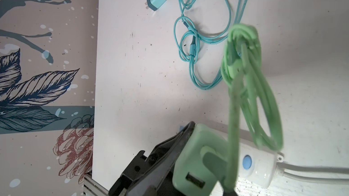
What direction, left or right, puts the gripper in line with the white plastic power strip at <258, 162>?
right
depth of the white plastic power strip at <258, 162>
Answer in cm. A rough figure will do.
23
